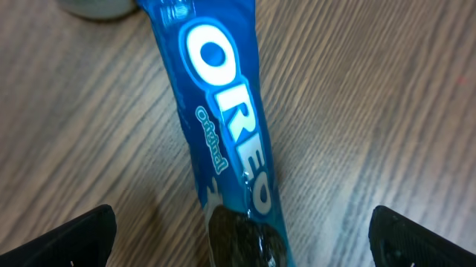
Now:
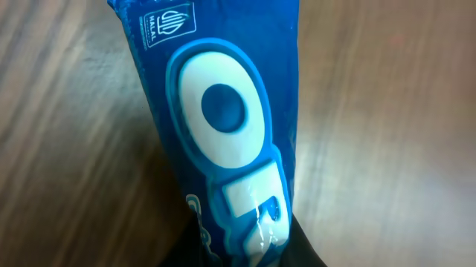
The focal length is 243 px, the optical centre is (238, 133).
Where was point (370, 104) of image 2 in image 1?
[426, 134]
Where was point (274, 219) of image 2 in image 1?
moved
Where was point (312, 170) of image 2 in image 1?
[362, 180]
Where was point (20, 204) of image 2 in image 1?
[151, 149]
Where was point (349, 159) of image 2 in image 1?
[399, 178]
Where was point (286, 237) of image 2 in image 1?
moved
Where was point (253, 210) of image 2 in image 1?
moved
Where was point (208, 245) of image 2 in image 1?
on the gripper
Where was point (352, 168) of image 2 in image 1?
[401, 187]
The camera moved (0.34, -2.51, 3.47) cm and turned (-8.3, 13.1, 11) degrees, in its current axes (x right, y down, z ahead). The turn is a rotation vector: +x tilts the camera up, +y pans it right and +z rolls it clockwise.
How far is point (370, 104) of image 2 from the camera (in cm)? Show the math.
In image 1: (426, 134)
Lens distortion: small
Without the rotation = (426, 134) rotated by (8.3, -13.1, -11) degrees = (346, 74)
Shift in y = 74 - 104 = -30 px
Pixels from centre = 74 - 133 = -59 px
Depth = (focal length * move down - pixels from centre * move ahead) / shift = (243 * (-2.51) - (-59) * 3.47) / (-30) = (-609.93 - (-204.73)) / (-30) = -405.2 / (-30) = 13.5 cm
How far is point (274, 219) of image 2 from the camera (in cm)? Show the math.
In image 1: it moved, so can't triangulate
Depth: about 6.1 cm
